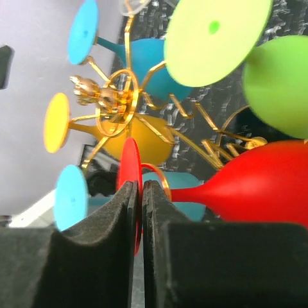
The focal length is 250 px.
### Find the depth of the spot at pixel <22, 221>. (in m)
around 0.579 m

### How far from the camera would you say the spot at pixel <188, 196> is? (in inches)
around 6.6 in

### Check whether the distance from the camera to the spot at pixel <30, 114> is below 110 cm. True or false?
true

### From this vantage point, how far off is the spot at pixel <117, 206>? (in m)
around 0.096 m

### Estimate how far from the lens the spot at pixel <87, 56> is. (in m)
around 0.280 m

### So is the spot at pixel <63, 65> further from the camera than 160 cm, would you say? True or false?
false

